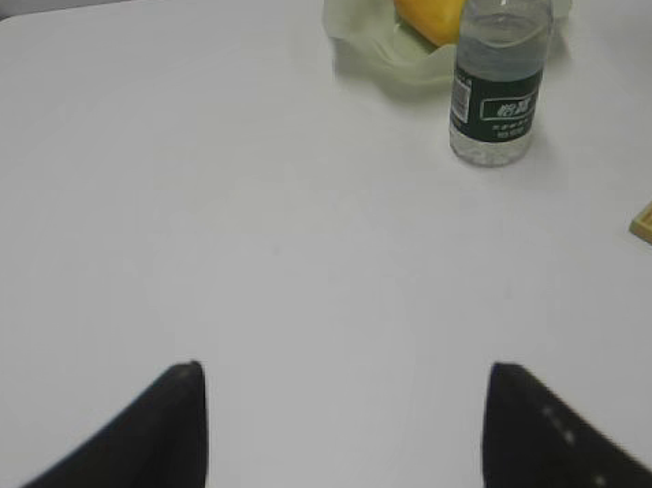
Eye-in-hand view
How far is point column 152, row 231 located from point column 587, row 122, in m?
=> 0.332
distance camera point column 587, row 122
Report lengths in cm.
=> 50.9
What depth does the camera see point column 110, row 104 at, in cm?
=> 57.3
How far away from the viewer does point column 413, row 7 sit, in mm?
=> 566
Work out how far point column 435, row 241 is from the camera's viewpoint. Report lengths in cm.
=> 44.7
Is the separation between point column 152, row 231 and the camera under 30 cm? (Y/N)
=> N
